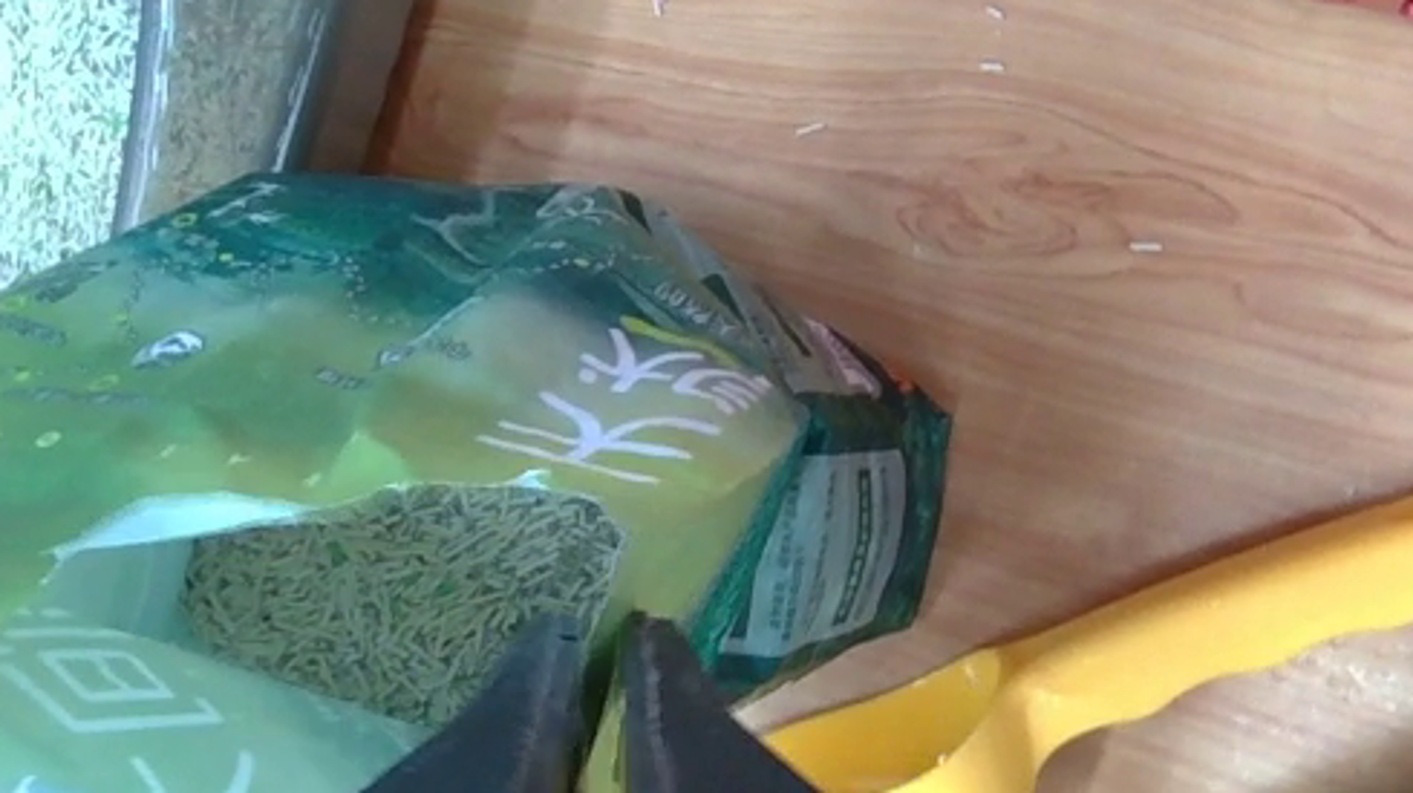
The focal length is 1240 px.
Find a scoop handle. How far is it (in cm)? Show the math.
Location: (1359, 575)
Edge pixels: (1232, 554), (1275, 665)
Apparent size = √((1275 - 1232)² + (665 - 554)²) = 119 px
Actual size ≈ 2.7 cm
Distance from the camera = focal length × actual size / apparent size = 1240 × 2.7 / 119 = 28.1 cm
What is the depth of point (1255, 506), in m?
0.307
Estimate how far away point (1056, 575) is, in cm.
32.8
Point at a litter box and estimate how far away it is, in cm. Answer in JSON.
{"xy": [18, 21], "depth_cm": 43.7}
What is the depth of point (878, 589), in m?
0.309
